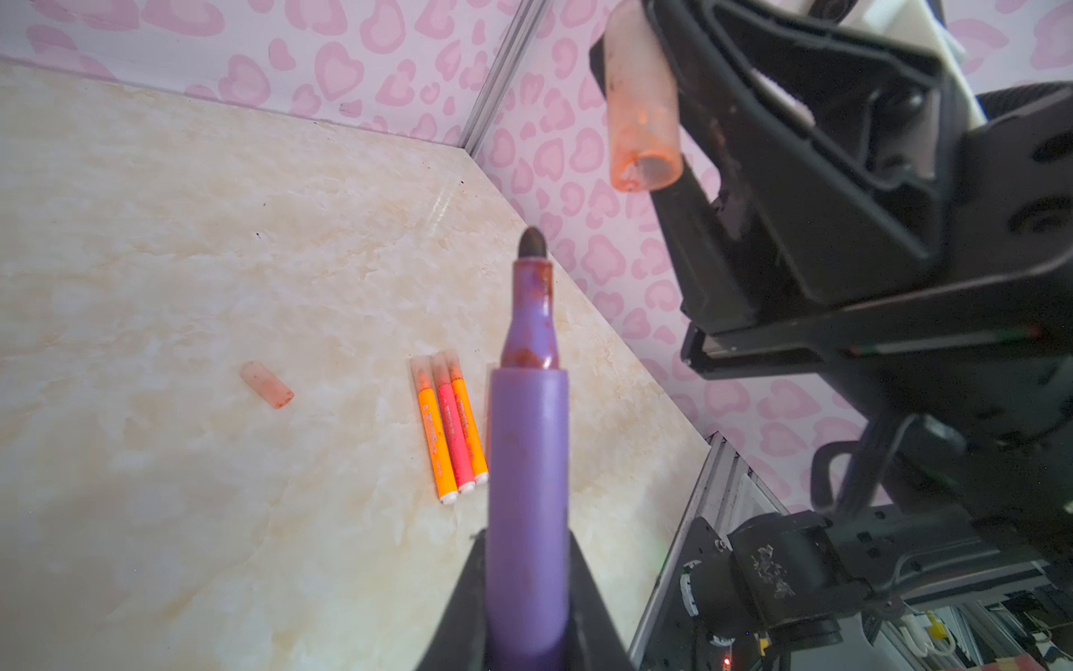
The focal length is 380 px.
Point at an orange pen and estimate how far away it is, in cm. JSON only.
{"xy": [419, 364], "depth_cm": 38.5}
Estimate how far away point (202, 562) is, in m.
0.216
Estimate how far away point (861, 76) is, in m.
0.093
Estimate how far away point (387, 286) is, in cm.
42.7
